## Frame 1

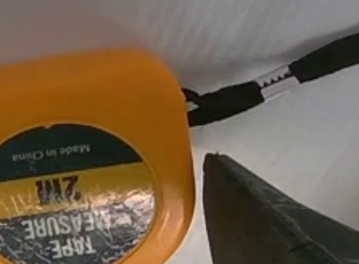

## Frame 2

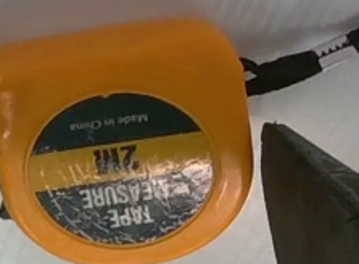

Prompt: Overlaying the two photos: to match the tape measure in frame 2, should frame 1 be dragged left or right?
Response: Right

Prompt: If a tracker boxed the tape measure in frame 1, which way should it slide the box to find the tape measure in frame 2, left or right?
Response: Right

